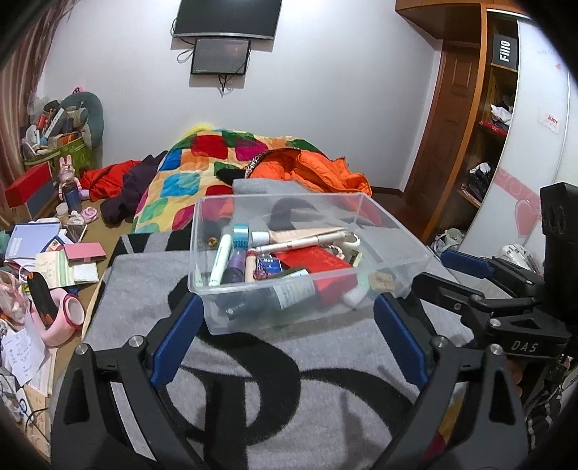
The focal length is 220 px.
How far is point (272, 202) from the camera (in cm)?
30.0
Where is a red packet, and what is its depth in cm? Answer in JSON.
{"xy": [314, 258], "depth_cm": 27.2}
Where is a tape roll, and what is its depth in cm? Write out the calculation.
Pixel: (241, 229)
Edge pixels: (240, 223), (240, 248)
Apparent size = 248 − 223 = 25 px
Real size ≈ 3.1 cm
Depth = focal length × real size ÷ apparent size = 220 × 3.1 ÷ 25 = 27.3 cm
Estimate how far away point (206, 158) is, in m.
0.76
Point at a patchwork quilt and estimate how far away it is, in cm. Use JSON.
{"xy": [185, 176], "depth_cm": 66.4}
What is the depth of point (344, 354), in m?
0.19
